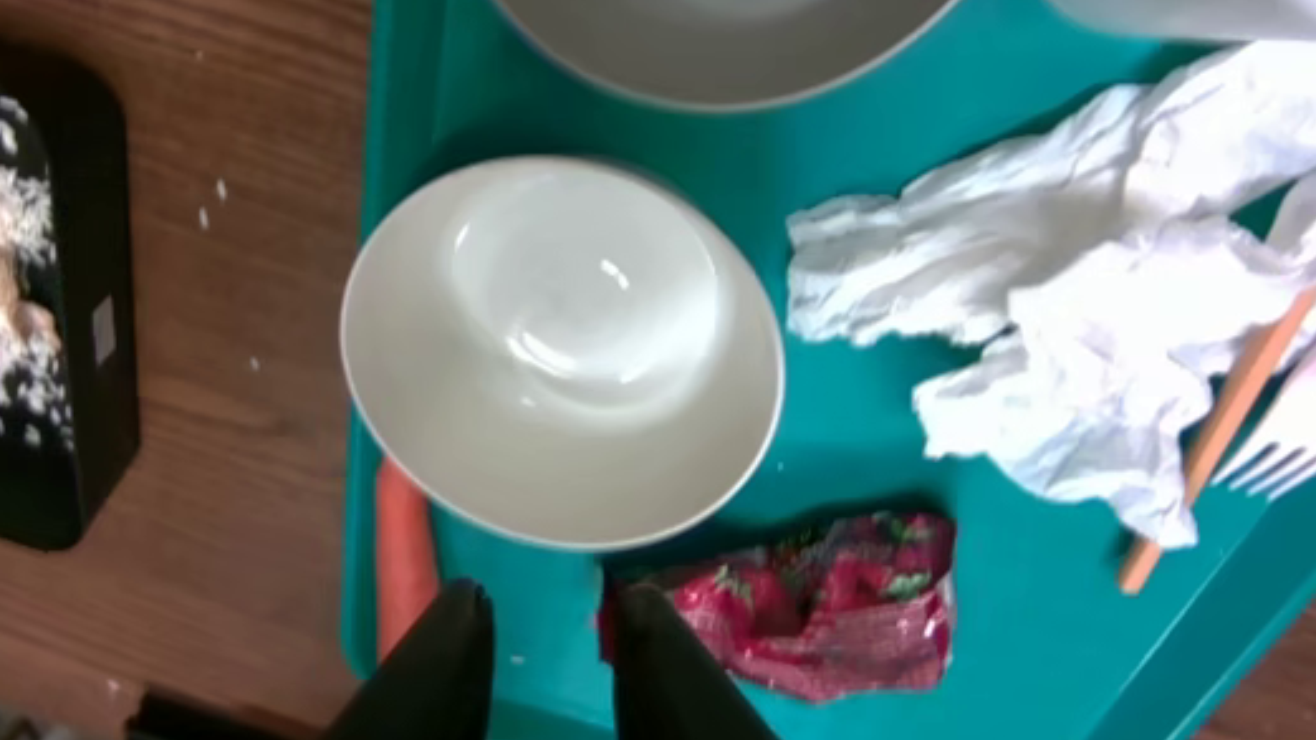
If x were measured leftward from the right edge, which of the orange carrot and the image centre would have the higher x, the object or the centre? the object
Scanning sideways across the image, starting from which edge, left or right, would the teal tray at column 1089, row 678 turn up sooner? right
